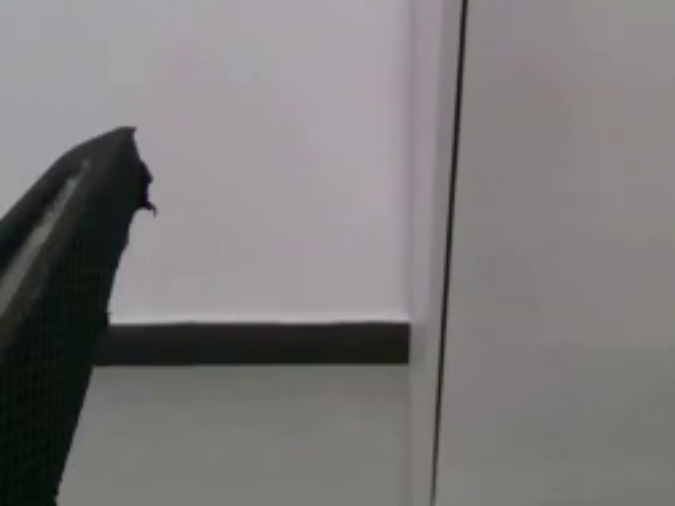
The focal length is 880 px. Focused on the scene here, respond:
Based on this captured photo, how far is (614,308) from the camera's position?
1.656 feet

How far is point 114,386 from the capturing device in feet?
2.972

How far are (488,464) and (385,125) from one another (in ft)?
0.898

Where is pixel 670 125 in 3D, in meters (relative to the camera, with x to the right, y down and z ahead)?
(0.159, -0.061, 0.404)

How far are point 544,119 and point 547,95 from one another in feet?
0.044

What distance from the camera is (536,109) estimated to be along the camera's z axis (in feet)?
1.300

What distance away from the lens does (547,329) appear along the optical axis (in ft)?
1.702

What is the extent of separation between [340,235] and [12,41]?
0.314 meters

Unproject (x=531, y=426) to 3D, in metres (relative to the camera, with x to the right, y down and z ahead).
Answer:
(0.132, 0.118, 0.599)

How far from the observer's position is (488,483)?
65.8 centimetres

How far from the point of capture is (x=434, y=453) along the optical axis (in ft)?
2.039

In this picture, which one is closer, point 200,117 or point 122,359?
point 200,117

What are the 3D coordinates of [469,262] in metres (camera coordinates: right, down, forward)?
(0.071, 0.005, 0.472)

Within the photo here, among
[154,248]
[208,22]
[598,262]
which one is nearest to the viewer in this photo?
[598,262]

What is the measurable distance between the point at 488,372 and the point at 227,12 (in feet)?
1.045

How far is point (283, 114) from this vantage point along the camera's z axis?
2.303 ft

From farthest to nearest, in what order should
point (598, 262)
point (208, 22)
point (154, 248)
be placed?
point (154, 248)
point (208, 22)
point (598, 262)

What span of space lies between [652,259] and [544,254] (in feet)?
0.204

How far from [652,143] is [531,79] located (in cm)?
7.7

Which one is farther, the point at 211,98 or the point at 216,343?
the point at 216,343

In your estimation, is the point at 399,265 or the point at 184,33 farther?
the point at 399,265

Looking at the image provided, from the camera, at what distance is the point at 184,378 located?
910 millimetres

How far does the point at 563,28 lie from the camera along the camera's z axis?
36.4 cm
